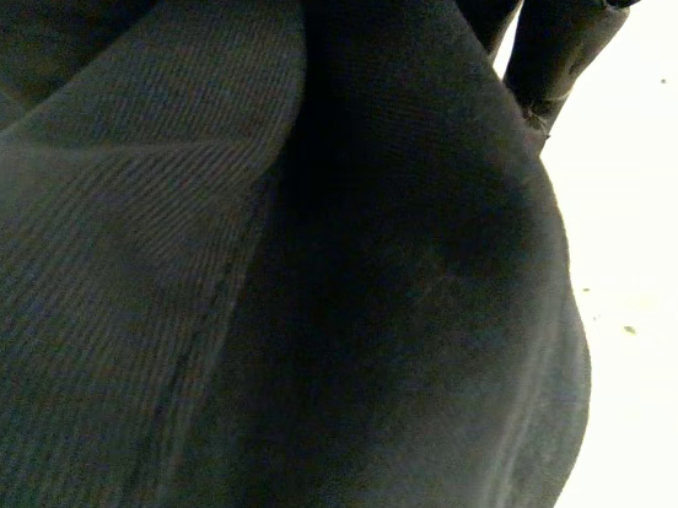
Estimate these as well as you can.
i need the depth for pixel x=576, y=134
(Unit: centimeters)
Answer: 50.8
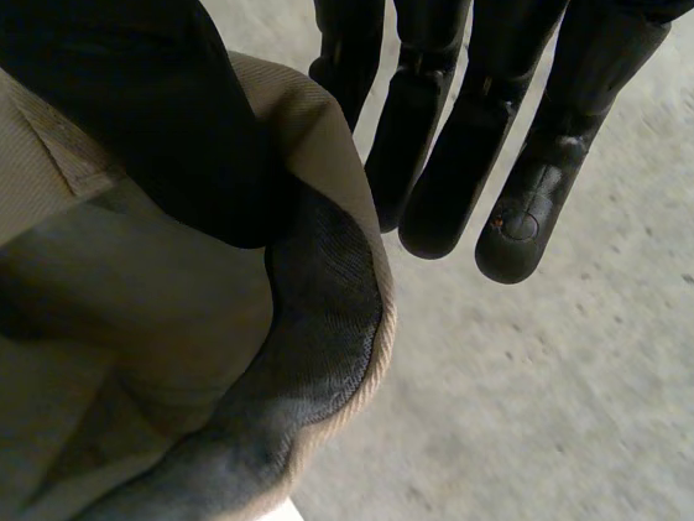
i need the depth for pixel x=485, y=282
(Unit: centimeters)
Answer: 48.6
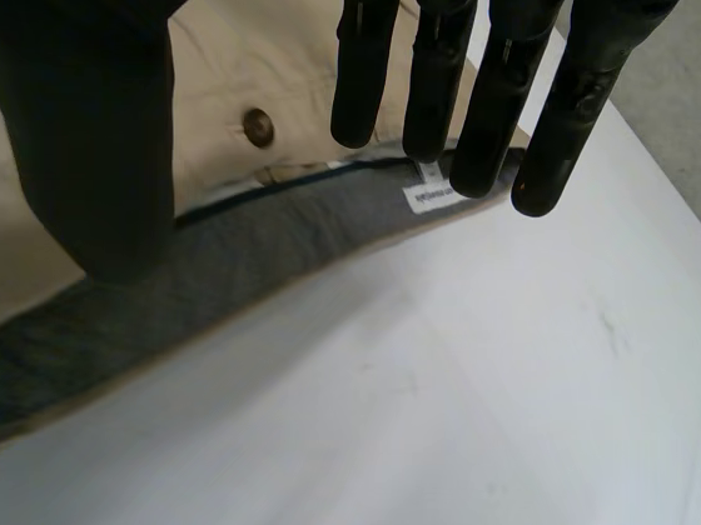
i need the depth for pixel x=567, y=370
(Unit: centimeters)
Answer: 30.3
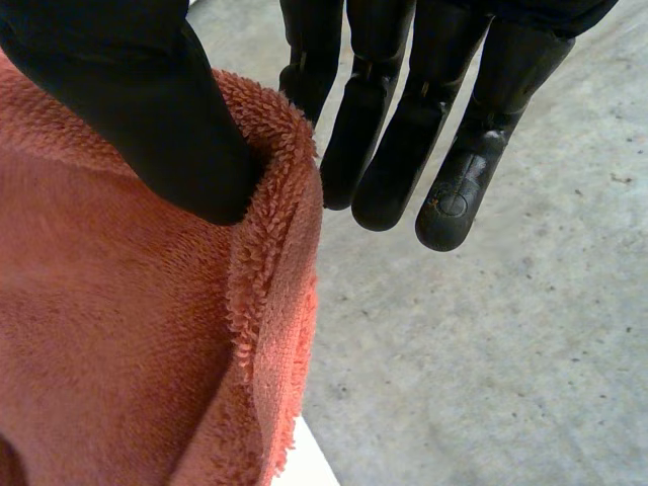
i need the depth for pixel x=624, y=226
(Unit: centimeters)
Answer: 53.3
